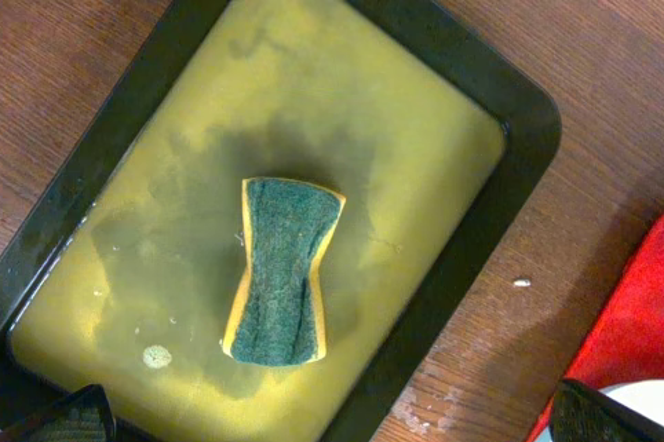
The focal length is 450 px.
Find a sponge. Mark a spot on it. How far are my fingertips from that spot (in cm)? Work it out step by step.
Where the fingertips would meet: pixel (329, 407), depth ≈ 9.5 cm
Sponge: pixel (292, 211), depth ≈ 21.3 cm
Ahead = object depth - fingertip depth = 21.3 - 9.5 = 11.8 cm
Right of the fingertips ≈ -1.9 cm
Down from the fingertips ≈ -5.2 cm
Straight-line distance = sqrt(ahead^2 + right^2 + down^2) = sqrt(11.8^2 + (-1.9)^2 + (-5.2)^2) = 13.0 cm
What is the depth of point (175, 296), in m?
0.24
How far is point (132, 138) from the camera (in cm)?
22.7
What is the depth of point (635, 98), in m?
0.28
